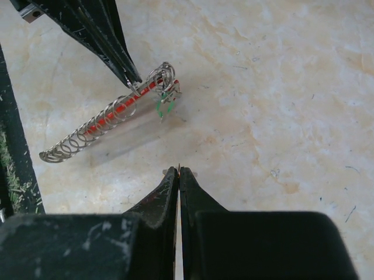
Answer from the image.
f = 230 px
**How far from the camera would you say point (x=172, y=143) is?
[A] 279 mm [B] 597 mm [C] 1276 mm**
A

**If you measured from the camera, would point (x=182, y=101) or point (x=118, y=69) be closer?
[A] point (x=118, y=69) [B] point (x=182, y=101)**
A

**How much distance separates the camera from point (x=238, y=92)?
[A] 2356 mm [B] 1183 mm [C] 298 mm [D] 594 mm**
C

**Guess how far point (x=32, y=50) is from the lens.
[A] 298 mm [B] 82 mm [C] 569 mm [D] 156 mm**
A

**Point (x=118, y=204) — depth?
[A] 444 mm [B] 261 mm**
B

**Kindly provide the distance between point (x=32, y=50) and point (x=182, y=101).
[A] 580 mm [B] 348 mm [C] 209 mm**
C

